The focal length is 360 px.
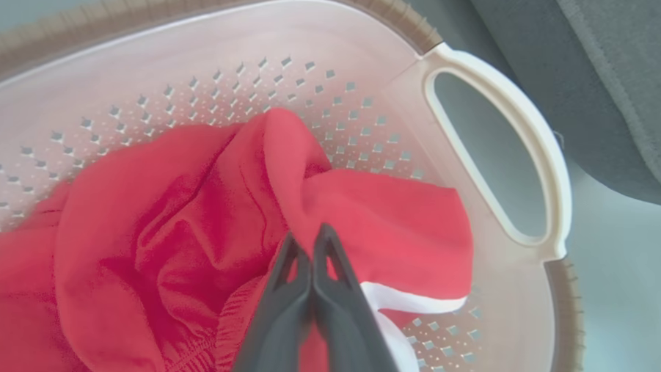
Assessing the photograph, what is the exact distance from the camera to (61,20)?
0.13 metres

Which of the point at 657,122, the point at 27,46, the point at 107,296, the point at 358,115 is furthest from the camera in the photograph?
the point at 657,122

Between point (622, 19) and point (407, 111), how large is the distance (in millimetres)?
183

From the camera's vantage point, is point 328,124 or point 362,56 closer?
point 362,56

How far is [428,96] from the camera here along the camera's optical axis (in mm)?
165

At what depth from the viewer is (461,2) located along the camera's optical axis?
1.101 ft

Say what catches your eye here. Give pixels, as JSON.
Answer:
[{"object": "clothing", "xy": [158, 244]}]

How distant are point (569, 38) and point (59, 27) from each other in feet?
1.03

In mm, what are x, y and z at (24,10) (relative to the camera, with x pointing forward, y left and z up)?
(250, 222, 128)

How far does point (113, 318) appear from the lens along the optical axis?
0.16 meters

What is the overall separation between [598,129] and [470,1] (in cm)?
15.5

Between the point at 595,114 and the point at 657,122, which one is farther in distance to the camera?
the point at 595,114

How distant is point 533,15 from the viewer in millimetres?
278

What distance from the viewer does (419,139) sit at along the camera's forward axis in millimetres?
182

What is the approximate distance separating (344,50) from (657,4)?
0.21 m

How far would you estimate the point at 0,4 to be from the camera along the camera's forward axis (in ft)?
0.80

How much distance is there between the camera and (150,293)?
0.550 feet

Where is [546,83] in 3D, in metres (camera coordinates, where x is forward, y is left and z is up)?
(0.294, -0.175, 0.083)
